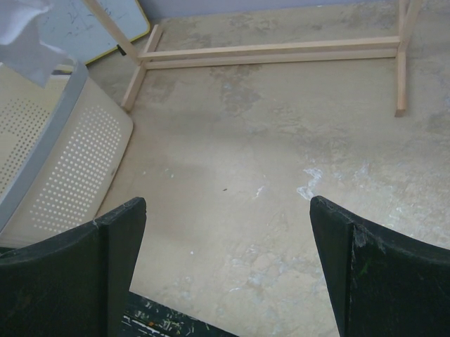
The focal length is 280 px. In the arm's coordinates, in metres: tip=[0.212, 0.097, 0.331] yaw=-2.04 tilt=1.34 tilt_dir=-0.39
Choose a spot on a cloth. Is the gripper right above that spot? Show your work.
Cloth: pixel (17, 26)
Going straight down, the gripper lands at: (296, 265)
Gap right in the picture ≈ -0.302 m
Gap up in the picture ≈ 0.283 m
Picture right, in the arm's axes = (cos(yaw), sin(yaw)) = (cos(-2.04), sin(-2.04)) = (-0.452, -0.892)
Picture up, in the arm's axes = (-sin(yaw), cos(yaw)) = (0.892, -0.452)
Move = gap right · picture right + gap up · picture up = -0.302 · (-0.452, -0.892) + 0.283 · (0.892, -0.452) = (0.389, 0.141) m
Target = tip + move = (0.212, 0.097) + (0.389, 0.141) = (0.601, 0.238) m
Length of the move = √(0.389² + 0.141²) = 0.414 m
Lined up (within 0.02 m)? 0.414 ≥ 0.02, so no
